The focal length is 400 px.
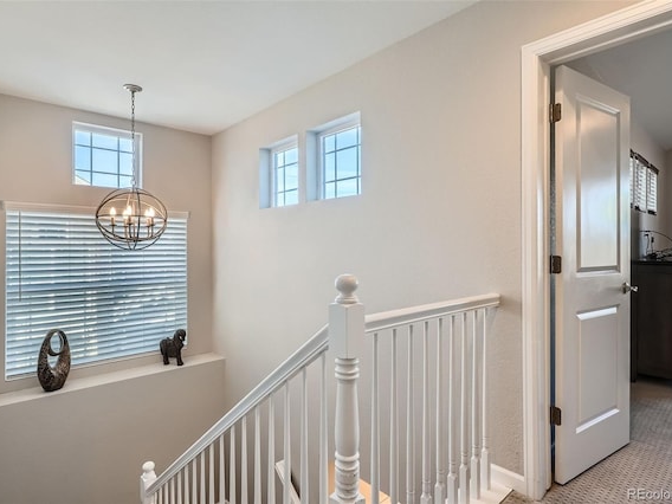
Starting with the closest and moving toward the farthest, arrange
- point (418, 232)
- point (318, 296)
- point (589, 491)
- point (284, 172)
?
point (589, 491)
point (418, 232)
point (318, 296)
point (284, 172)

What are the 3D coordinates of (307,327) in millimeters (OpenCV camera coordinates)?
(-236, 607, 3229)

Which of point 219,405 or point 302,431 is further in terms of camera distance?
point 219,405

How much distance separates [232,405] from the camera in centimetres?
414

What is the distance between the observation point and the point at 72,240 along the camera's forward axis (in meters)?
3.56

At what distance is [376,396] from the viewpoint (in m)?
1.38

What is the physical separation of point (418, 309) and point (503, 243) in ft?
2.41

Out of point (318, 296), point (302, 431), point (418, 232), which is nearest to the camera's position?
point (302, 431)

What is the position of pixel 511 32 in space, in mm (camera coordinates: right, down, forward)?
(844, -1056, 1950)

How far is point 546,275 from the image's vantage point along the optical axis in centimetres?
189

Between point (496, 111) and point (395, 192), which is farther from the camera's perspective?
point (395, 192)

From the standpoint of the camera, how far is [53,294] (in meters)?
3.46

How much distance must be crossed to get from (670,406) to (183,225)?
14.5 feet

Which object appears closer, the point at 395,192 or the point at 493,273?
the point at 493,273

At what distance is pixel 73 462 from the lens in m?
3.35

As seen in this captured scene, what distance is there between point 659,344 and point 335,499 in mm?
3323

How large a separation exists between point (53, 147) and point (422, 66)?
3166mm

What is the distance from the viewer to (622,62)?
8.61 feet

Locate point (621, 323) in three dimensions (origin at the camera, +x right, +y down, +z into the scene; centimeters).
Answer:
(158, 40, 226)

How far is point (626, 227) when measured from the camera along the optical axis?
7.55 ft

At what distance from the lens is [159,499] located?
2616 millimetres

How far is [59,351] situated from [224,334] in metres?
1.46

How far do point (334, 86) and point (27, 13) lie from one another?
185cm
